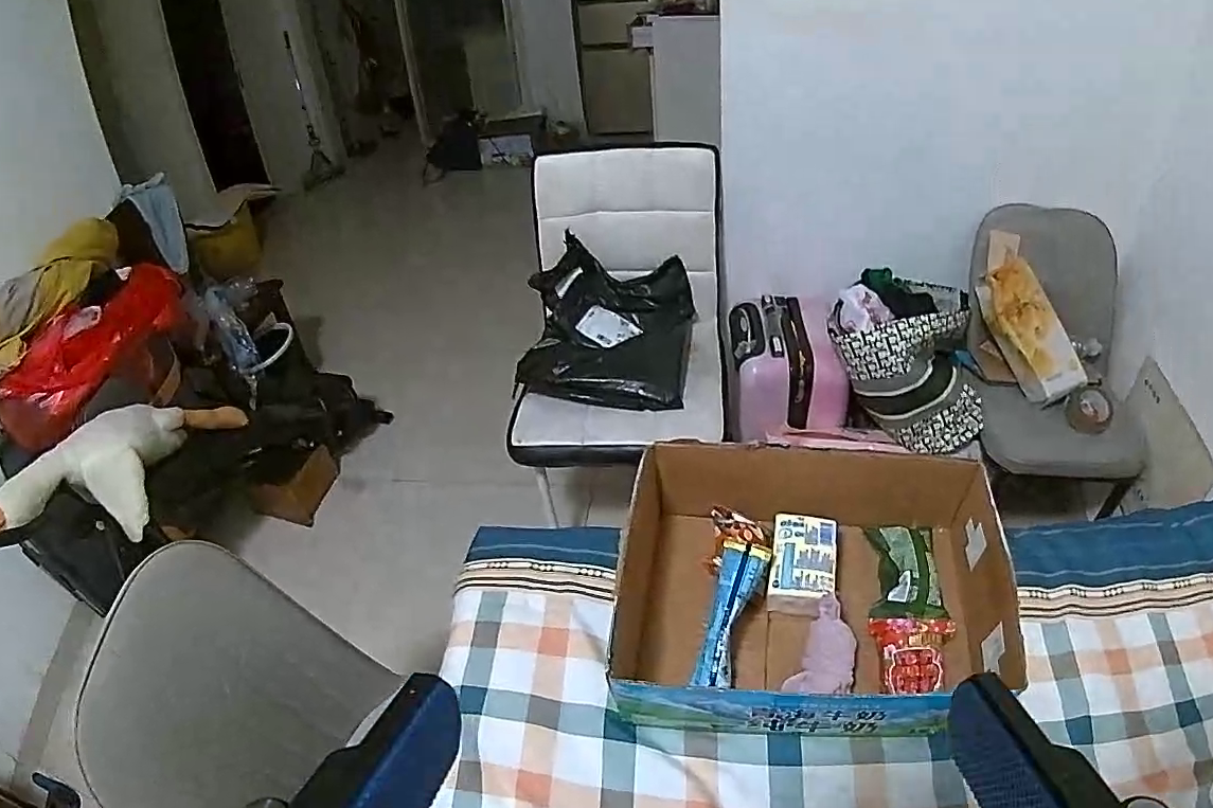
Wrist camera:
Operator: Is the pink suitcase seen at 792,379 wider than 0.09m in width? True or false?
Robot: True
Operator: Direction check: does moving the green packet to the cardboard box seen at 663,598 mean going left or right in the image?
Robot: Left
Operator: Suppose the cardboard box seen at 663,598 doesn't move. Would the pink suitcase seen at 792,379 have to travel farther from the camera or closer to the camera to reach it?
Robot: Closer
